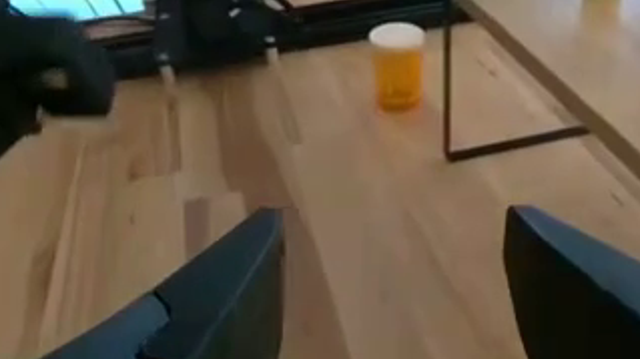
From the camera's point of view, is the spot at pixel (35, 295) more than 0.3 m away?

yes

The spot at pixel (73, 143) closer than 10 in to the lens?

no

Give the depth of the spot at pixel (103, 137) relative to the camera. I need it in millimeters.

569 mm

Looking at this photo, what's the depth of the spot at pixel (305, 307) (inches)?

15.6 in

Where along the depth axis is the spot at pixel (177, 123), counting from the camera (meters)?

0.577 m

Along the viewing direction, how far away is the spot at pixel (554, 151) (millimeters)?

494 mm

